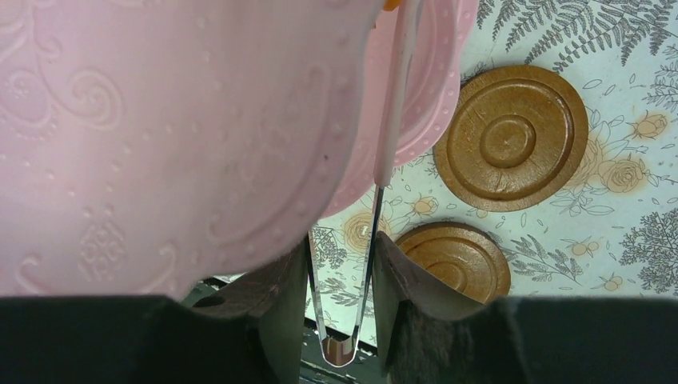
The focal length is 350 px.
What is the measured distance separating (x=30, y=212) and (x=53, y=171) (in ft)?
0.041

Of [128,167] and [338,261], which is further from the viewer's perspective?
[338,261]

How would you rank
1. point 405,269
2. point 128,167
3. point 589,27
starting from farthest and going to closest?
point 589,27, point 405,269, point 128,167

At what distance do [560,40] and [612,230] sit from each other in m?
0.158

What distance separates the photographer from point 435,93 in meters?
0.244

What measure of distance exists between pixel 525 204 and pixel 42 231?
28.4 centimetres

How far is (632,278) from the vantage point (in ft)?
0.957

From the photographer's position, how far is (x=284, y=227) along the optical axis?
0.071 meters

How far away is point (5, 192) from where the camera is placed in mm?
79

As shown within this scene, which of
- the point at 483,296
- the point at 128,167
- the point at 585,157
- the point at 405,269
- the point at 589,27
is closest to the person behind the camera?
the point at 128,167

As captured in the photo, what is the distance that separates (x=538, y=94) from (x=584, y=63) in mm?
40

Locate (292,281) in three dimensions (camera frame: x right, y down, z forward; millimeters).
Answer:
(-13, 22, 91)

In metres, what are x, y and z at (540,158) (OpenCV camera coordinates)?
(0.149, -0.029, 0.258)

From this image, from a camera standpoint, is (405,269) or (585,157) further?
(585,157)

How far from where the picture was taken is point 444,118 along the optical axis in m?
0.243

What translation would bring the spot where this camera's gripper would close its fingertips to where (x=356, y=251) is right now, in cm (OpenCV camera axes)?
(1.3, 3.1, 15.8)

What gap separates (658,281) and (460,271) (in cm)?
16.7

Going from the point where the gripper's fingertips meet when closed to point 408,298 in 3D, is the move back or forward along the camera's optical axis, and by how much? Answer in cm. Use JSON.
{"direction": "back", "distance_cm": 7.4}

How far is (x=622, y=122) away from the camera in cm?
25.2

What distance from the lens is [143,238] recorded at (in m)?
0.079

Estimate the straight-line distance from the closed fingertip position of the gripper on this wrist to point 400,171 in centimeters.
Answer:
14.4

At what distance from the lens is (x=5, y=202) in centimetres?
8.0

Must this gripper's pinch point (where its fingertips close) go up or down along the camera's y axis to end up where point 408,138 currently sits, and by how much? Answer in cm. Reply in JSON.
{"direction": "up", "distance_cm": 6.1}

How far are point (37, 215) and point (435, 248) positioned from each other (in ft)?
0.854

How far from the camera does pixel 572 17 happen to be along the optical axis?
9.20 inches

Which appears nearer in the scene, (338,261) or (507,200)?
(507,200)

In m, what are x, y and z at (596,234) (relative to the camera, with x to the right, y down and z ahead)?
(0.209, 0.031, 0.282)
